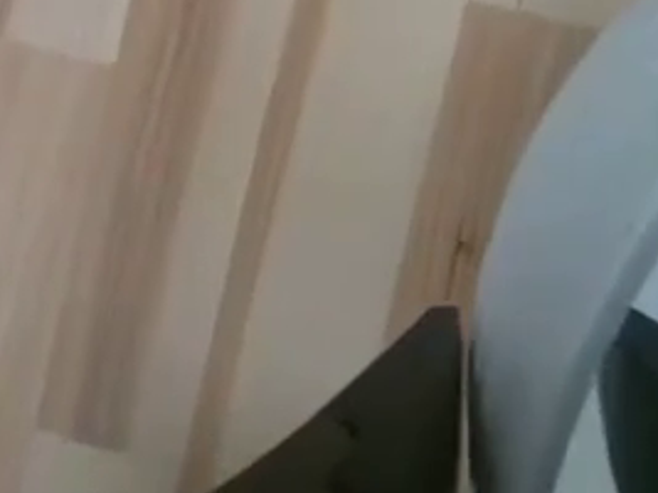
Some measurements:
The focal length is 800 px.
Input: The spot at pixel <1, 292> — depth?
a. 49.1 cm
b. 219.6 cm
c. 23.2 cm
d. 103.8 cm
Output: c
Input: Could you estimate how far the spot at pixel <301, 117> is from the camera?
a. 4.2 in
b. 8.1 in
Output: b
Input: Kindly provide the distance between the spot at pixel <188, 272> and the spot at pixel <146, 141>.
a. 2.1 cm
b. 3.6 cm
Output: b
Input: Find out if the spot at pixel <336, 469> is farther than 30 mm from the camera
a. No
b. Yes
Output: b
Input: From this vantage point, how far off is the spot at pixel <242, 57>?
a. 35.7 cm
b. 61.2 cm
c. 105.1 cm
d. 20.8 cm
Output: d
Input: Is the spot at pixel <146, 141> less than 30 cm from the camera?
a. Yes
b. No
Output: a
